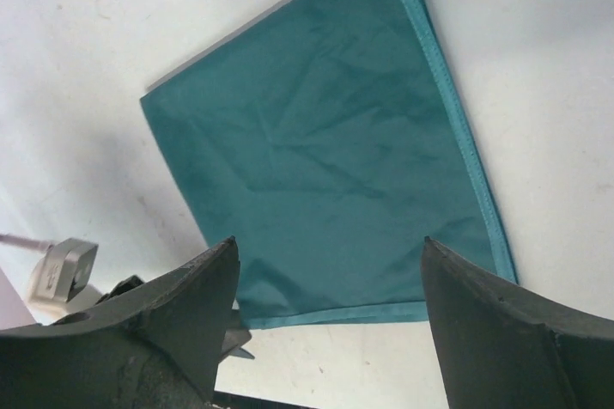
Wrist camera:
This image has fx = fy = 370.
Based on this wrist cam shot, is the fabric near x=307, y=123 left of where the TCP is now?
Yes
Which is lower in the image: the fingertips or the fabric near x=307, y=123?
In the image, the fingertips appear lower than the fabric near x=307, y=123.
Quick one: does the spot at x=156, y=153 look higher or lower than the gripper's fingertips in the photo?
In the photo, the spot at x=156, y=153 appears higher than the gripper's fingertips.
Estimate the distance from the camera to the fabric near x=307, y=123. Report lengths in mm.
The fabric near x=307, y=123 lies at roughly 257 mm from the camera.
